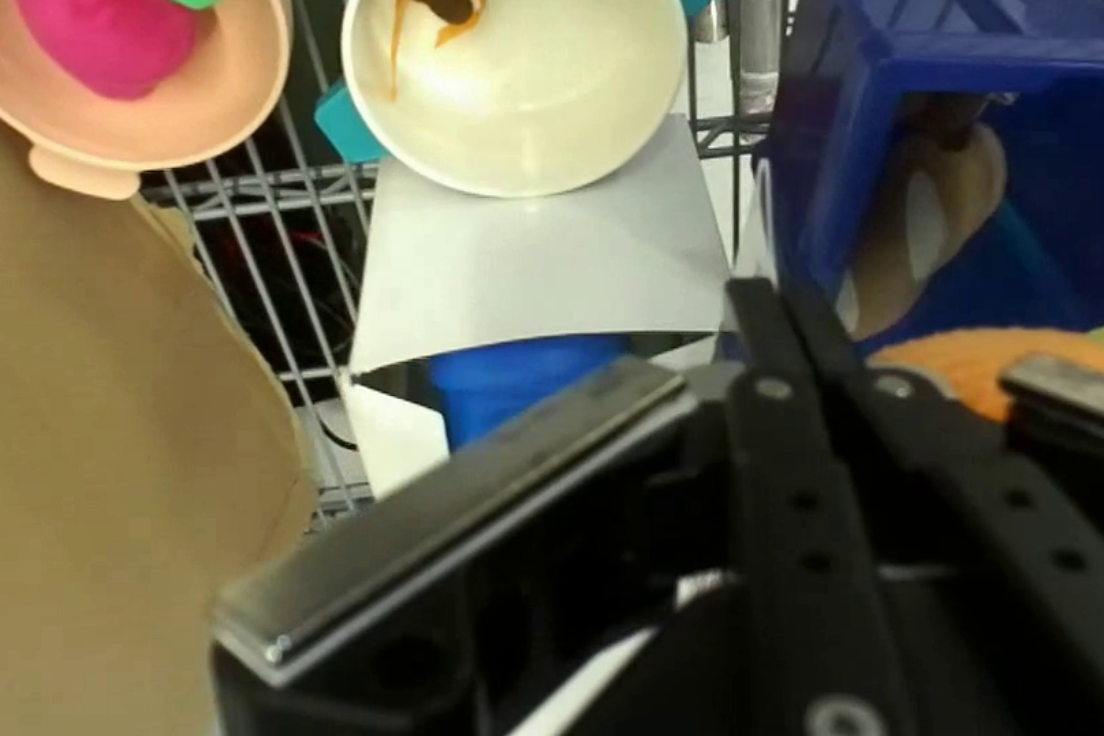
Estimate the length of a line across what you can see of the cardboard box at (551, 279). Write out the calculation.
Real size ≈ 14.1 cm
Edge pixels: (356, 335), (717, 232)
Size in pixels = √((717 − 356)² + (335 − 232)²) = 375 px
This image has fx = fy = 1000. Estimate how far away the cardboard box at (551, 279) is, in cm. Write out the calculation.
Distance = focal length × real size ÷ size in pixels = 1000 × 14.1 ÷ 375 = 37.6 cm
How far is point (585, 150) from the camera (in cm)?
40.4
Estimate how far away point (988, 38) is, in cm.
30.9
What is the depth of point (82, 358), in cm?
40.4
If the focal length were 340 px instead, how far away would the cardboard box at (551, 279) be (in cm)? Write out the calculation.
Distance = focal length × real size ÷ size in pixels = 340 × 14.1 ÷ 375 = 12.8 cm
